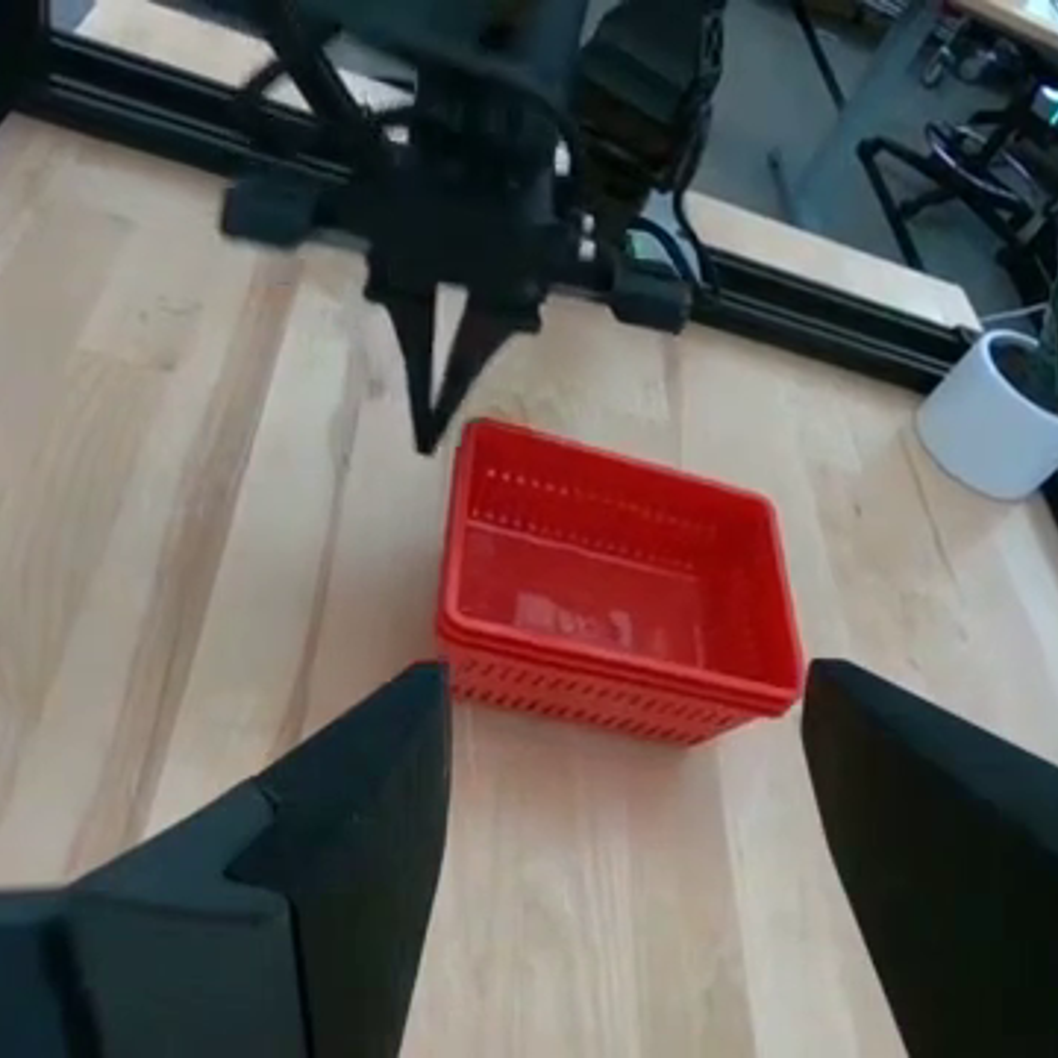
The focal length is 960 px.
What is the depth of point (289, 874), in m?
0.060
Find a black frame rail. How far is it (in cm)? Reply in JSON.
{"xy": [66, 77], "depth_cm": 56.7}
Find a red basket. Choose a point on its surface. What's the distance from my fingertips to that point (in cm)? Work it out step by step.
Where the fingertips would meet: pixel (626, 700), depth ≈ 10.9 cm
Red basket: pixel (586, 562), depth ≈ 47.7 cm
Ahead = object depth − fingertip depth = 47.7 − 10.9 = 36.8 cm
Right of the fingertips ≈ 1.6 cm
Down from the fingertips ≈ -0.6 cm
Total distance = √(ahead² + right² + down²) = √(36.8² + 1.6² + (-0.6)²) = 36.8 cm
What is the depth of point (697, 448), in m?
0.572
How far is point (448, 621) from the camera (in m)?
0.350
